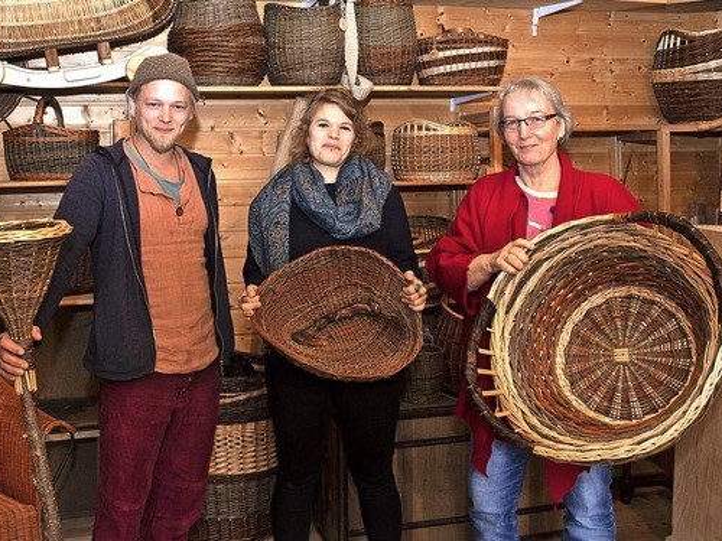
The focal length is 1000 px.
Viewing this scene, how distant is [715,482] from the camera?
2423 mm

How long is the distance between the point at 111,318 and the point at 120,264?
0.42 feet

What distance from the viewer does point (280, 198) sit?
2.59m

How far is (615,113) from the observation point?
4.13 metres

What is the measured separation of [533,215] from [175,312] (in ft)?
2.87

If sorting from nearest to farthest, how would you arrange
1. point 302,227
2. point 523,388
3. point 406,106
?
point 523,388 < point 302,227 < point 406,106

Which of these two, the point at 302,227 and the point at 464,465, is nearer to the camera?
the point at 302,227

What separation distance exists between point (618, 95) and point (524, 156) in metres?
2.09

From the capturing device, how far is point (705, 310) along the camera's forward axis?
2.09 metres

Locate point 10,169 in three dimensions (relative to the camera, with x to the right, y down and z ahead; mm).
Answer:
(-1148, -331, 3288)

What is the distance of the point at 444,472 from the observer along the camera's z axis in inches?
125

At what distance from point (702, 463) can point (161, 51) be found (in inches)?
82.4

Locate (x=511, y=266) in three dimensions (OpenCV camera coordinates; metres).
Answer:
(0.31, -0.01, 2.06)

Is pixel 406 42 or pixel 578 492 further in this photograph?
pixel 406 42

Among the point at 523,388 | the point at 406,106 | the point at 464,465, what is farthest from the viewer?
the point at 406,106

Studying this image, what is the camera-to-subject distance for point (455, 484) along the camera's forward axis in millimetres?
3193

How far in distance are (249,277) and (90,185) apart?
55 centimetres

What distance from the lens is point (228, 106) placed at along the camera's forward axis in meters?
3.75

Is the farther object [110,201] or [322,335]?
[322,335]

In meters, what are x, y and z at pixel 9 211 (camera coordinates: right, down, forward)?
(-1.26, -0.21, 3.60)

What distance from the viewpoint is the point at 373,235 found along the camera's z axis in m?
2.61

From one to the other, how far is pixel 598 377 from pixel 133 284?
1.10 meters

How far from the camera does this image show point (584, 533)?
87.4 inches
